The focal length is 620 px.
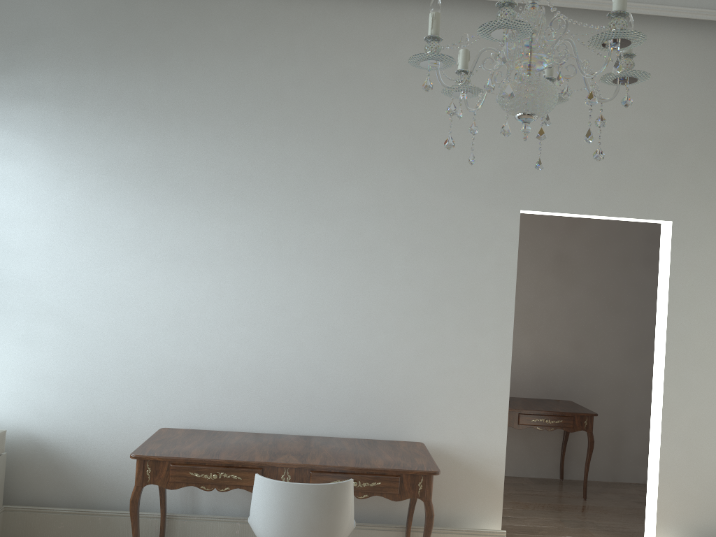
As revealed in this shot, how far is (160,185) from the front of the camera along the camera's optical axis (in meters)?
3.49

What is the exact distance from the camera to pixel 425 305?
354cm

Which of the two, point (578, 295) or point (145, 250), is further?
point (578, 295)

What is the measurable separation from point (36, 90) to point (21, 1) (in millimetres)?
512

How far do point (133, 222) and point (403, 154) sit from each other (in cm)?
157

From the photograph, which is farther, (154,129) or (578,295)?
(578,295)

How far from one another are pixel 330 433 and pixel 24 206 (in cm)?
213

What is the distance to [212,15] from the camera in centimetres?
353

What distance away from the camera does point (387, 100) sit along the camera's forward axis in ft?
11.7

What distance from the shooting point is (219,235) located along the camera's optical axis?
3499 mm

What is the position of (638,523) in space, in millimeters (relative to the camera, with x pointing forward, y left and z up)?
(4267, -1927, -1754)

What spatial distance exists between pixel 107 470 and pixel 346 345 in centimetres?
149

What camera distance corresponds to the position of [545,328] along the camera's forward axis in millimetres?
5221

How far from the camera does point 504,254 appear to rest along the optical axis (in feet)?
11.7

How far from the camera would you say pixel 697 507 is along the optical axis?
3.59 meters

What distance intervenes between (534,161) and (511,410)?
1977 millimetres

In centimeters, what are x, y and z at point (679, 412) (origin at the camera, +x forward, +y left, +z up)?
(360, -187, -83)

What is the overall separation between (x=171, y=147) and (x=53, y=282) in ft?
3.28

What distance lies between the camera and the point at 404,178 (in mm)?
3557

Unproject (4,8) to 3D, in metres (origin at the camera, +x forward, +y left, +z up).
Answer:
(3.47, 1.98, 1.46)

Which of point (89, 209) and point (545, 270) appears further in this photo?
point (545, 270)
